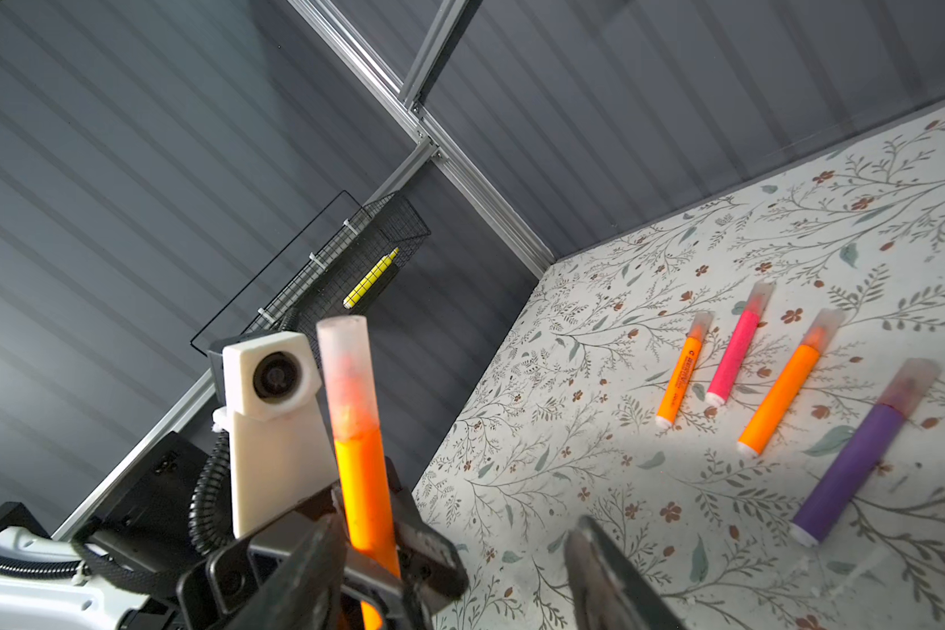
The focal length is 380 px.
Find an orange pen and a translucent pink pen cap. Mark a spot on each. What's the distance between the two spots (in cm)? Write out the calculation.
Orange pen: pixel (767, 418), depth ~ 29.3 cm
Translucent pink pen cap: pixel (824, 328), depth ~ 31.1 cm
Gap in the image plane ~ 8.9 cm
Depth gap = 31.1 - 29.3 = 1.8 cm
Distance = sqrt(gap in the image plane**2 + depth gap**2) = sqrt(8.9**2 + 1.8**2) = 9.1 cm
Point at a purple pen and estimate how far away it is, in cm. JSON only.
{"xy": [824, 506], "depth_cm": 23.5}
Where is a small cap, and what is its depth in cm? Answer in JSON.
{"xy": [702, 321], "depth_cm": 40.6}
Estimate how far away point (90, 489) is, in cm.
54.1
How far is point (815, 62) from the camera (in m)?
0.430
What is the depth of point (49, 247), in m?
0.554
